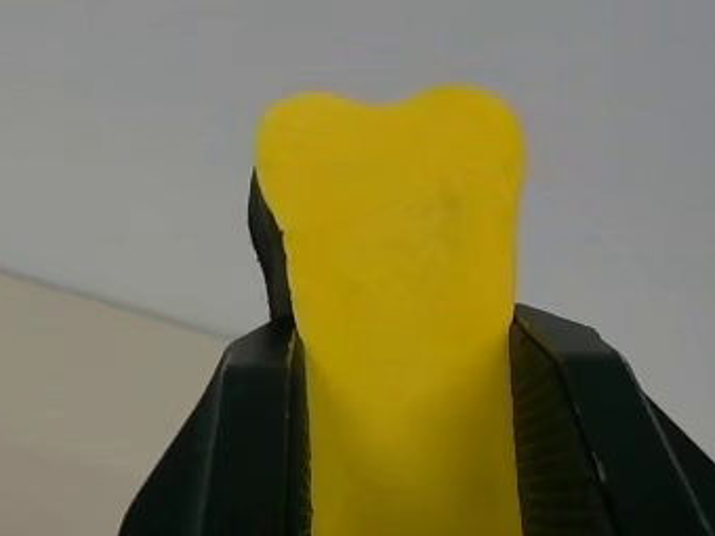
Would you say the yellow eraser at pixel 406,396 sits under 45 mm away from the camera? Yes or no? -> No.
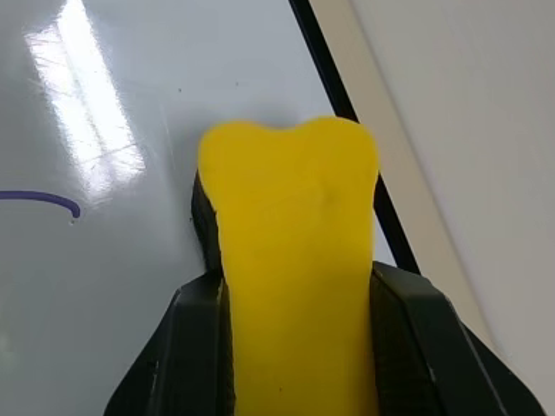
Would you say the eraser at pixel 304,325 sits under 55 mm away from the camera? Yes or no? -> No.
